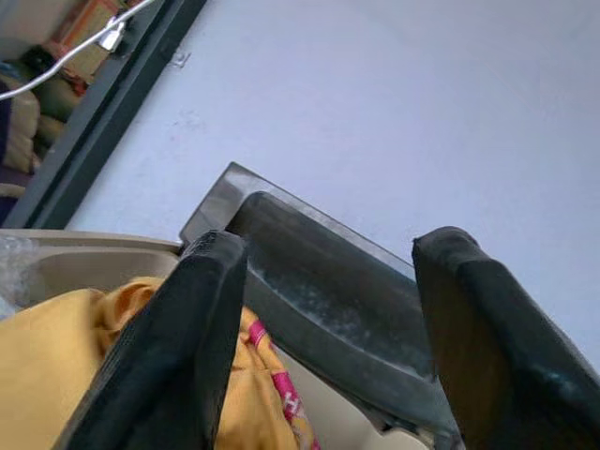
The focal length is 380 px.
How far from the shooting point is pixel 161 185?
29.23 inches

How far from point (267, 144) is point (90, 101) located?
36.7cm

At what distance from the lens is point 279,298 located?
18.72 inches

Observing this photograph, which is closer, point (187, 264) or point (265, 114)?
point (187, 264)

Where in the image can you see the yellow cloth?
(75, 376)

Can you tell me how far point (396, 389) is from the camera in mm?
420

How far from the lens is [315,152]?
667 millimetres

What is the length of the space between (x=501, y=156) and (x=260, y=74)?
0.446 meters

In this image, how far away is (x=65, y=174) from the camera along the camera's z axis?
29.48 inches

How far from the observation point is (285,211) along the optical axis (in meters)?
0.490

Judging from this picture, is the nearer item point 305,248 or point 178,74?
point 305,248

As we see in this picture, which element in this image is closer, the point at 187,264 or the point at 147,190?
the point at 187,264

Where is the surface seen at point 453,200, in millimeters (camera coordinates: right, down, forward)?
(243, -29, 598)

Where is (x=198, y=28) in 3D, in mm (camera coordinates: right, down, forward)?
(-206, -389, 777)

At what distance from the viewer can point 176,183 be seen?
0.733 meters

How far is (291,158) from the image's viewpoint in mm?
678

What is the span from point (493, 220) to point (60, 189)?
78.7 cm

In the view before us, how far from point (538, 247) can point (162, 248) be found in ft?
1.719
